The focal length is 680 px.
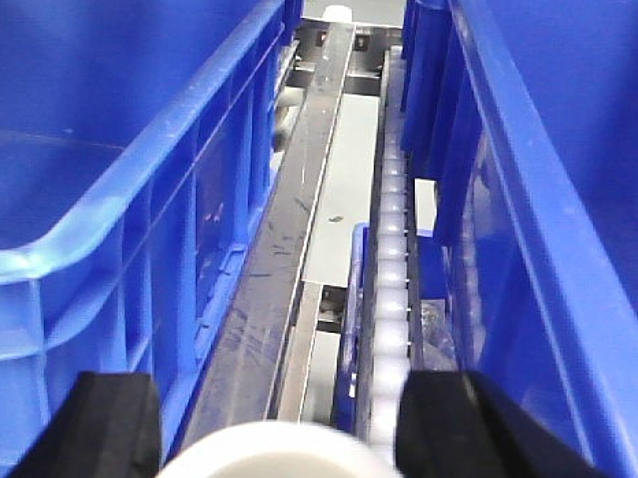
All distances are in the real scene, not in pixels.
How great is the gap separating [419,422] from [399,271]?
0.42 m

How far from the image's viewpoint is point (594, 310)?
0.19m

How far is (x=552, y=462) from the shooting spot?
0.09 meters

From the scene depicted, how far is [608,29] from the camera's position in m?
0.54

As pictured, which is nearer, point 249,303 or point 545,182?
point 545,182

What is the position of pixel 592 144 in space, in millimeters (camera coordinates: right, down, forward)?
(222, -77, 581)

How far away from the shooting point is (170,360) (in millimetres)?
335

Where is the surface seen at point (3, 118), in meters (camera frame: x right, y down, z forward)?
(-0.277, -0.106, 0.595)

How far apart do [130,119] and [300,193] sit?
0.17 meters

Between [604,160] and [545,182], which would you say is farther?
[604,160]

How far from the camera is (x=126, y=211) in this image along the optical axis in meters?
0.23

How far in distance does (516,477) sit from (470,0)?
1.381 ft

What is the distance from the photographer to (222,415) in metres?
0.34

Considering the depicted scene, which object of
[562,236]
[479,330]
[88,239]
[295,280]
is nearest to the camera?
[88,239]

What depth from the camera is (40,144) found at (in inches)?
23.14

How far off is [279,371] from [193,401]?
0.05m

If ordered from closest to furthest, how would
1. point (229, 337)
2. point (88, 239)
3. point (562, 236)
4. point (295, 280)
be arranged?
point (88, 239)
point (562, 236)
point (229, 337)
point (295, 280)

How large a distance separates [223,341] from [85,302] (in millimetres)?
181

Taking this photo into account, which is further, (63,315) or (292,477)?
(63,315)

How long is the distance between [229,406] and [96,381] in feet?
0.84

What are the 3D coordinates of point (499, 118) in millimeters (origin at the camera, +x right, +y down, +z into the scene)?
(76, -51, 301)

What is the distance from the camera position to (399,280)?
1.671ft

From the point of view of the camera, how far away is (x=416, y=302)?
489mm
